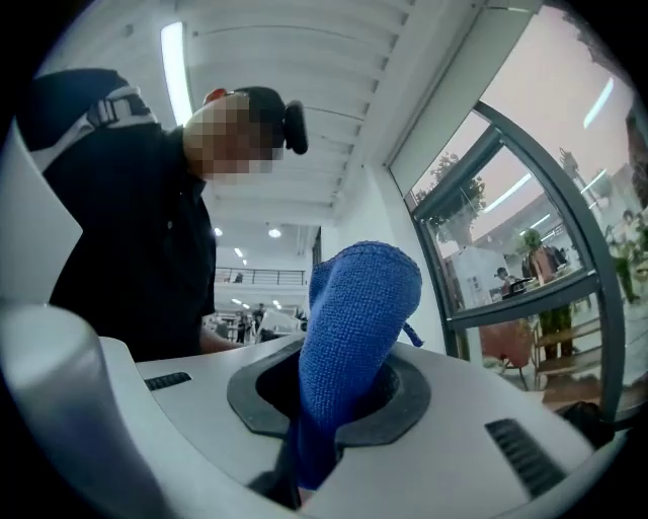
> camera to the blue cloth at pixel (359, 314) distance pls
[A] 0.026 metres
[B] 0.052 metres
[B] 0.052 metres
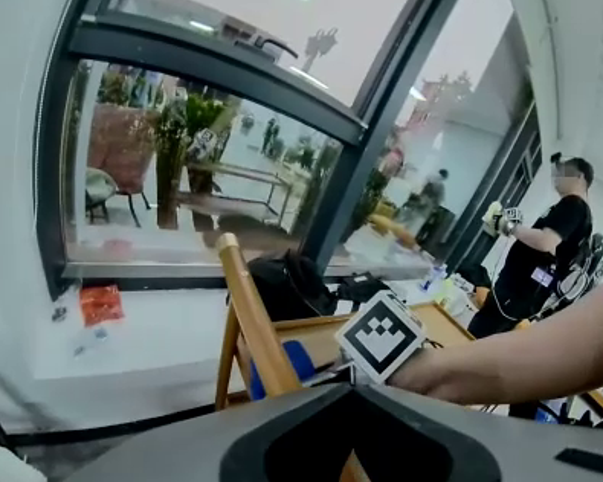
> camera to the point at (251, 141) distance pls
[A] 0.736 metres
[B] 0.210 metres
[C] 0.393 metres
[A] 0.736 metres
